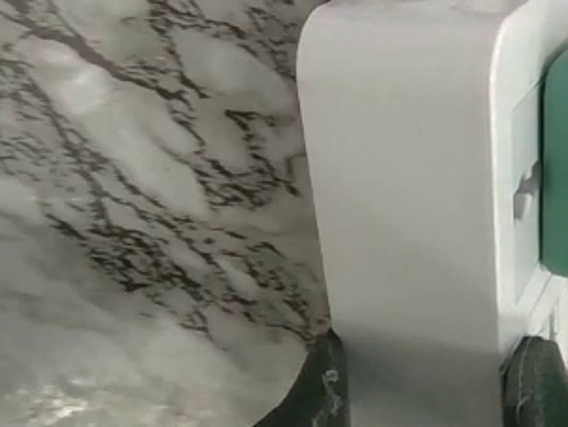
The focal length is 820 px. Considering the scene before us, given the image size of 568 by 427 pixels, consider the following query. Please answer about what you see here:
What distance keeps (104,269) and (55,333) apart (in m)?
0.013

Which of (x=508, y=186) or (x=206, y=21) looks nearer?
(x=508, y=186)

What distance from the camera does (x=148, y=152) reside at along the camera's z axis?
152mm

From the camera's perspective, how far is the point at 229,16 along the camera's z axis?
154mm

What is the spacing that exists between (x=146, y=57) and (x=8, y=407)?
0.206 ft

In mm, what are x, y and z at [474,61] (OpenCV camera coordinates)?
(26, -21, 111)

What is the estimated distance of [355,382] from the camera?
144 mm

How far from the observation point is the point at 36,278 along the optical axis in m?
0.147

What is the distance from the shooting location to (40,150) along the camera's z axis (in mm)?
142

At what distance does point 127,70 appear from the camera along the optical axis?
147 millimetres

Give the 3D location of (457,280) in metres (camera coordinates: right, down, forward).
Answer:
(0.027, 0.010, 0.126)

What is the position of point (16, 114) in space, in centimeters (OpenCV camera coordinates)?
(-3.9, -1.5, 13.9)

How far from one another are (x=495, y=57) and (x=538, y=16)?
0.067 ft

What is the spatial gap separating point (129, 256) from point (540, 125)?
7.6 centimetres

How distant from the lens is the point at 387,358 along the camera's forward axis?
0.456 feet

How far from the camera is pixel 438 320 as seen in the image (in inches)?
5.17

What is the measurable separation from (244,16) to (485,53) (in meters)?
0.058

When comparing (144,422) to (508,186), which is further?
(144,422)

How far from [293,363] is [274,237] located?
0.098 feet

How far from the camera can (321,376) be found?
0.421 feet

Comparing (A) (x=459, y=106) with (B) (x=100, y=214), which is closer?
(A) (x=459, y=106)
